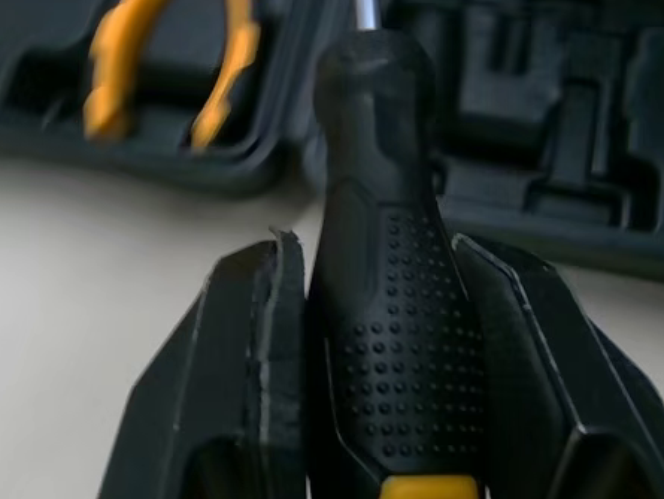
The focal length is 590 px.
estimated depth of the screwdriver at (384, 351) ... 6.6 centimetres
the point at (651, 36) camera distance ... 18.9 centimetres
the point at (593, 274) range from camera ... 16.8 centimetres
